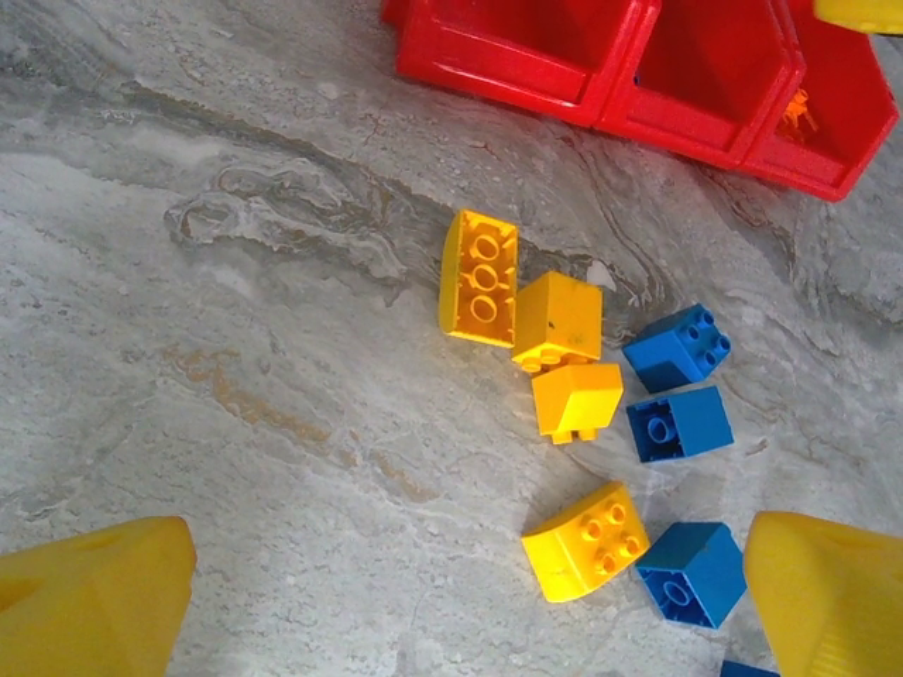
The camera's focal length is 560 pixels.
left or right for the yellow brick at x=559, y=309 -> right
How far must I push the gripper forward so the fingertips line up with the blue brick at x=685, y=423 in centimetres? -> 16.6 cm
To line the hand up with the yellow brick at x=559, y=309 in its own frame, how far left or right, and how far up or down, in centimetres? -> right 4.5 cm and down 2.9 cm
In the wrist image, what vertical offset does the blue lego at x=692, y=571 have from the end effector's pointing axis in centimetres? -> down 13.5 cm
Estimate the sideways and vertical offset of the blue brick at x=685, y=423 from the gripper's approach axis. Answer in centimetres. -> right 11.1 cm and down 8.7 cm
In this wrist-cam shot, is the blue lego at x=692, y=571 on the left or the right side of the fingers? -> right
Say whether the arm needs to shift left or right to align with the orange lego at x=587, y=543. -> right
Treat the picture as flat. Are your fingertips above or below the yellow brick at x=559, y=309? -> below
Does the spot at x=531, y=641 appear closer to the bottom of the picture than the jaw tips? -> yes
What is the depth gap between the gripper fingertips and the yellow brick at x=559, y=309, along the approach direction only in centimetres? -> 17.5 cm
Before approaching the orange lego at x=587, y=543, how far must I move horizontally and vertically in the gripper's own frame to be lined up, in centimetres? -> right 5.5 cm and down 11.7 cm
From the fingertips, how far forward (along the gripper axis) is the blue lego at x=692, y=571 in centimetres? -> 11.5 cm
